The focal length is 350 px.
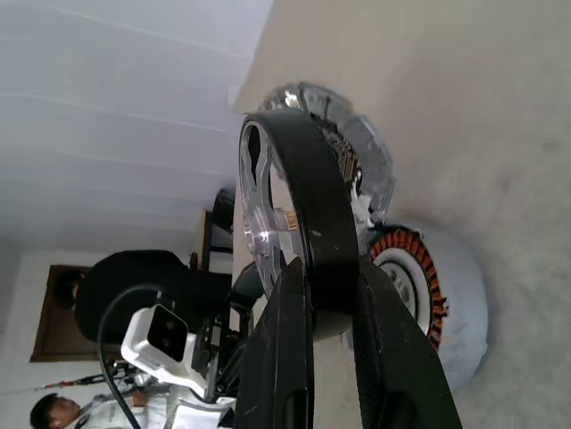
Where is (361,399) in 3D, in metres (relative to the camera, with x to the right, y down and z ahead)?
(0.017, 0.038, 0.072)

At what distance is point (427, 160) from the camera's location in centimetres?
21.9

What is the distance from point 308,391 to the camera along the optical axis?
2.38 inches

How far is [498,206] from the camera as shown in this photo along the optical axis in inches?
6.58

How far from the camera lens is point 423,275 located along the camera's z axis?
167 mm

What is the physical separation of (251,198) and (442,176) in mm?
118

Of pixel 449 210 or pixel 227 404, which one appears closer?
pixel 449 210

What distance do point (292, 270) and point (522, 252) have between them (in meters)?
0.12

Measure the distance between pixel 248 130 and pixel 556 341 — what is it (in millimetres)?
145

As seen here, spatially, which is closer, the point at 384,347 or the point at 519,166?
the point at 384,347

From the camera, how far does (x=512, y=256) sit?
0.16 meters

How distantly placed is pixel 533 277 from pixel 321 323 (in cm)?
11.1

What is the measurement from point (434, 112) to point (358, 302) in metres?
0.18

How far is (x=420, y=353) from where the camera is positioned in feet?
0.21

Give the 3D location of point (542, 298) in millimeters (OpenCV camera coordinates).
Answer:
(107, 34, 143)

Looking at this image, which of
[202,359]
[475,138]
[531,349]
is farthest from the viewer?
[202,359]

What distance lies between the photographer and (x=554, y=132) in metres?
0.15

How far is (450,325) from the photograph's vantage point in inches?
6.16

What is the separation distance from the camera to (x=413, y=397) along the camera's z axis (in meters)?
0.06

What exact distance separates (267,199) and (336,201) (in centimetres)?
6.5

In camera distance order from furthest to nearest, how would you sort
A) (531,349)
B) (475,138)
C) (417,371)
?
(475,138), (531,349), (417,371)

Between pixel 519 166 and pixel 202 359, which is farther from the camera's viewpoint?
pixel 202 359

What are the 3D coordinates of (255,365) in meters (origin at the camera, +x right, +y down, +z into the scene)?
(-0.005, 0.028, 0.065)
